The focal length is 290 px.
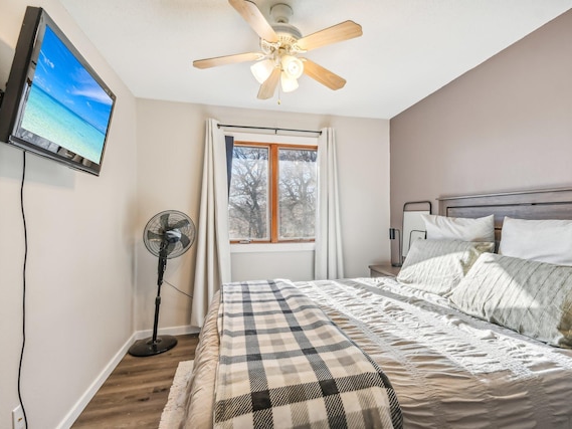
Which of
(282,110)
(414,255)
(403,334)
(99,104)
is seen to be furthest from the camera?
(282,110)

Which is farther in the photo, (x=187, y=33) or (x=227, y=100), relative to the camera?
(x=227, y=100)

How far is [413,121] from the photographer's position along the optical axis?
123 inches

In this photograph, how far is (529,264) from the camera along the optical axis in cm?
140

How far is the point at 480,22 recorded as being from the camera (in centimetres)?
175

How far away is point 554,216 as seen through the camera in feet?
5.55

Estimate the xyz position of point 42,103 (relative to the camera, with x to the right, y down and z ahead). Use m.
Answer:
(-1.01, -0.46, 1.25)

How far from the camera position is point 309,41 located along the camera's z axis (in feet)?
5.35

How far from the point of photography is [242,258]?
3271mm

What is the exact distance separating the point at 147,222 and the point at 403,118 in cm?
304

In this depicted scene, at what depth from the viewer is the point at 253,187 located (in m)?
3.38

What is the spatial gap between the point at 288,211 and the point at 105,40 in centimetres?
221

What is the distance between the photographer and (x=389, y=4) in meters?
1.63

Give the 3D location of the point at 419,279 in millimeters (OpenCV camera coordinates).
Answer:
(985, 480, 2075)

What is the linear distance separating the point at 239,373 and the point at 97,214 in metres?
1.81

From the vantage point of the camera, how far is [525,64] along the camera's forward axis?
1.89 metres

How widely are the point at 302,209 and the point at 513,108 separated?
7.12 ft

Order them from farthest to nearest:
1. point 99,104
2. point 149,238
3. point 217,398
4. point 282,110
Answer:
point 282,110 → point 149,238 → point 99,104 → point 217,398

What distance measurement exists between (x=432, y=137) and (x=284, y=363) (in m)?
2.66

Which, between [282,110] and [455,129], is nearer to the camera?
[455,129]

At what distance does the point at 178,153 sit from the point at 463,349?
296 centimetres

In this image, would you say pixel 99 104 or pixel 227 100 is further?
pixel 227 100

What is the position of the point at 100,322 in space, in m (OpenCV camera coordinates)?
(-1.37, 0.80, 2.20)
